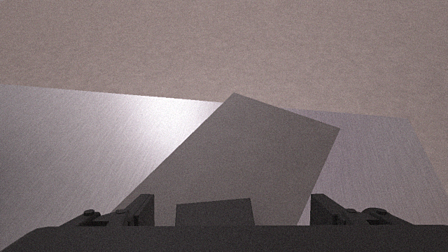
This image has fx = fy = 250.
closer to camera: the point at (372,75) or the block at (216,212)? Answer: The block at (216,212).
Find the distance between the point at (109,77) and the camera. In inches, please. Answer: About 91 inches.
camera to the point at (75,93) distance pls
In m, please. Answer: About 0.59 metres.
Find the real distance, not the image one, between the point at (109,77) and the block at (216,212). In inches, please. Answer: About 91 inches.
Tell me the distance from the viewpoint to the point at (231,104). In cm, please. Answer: About 53 centimetres.
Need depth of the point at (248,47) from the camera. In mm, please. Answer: About 2652 millimetres.
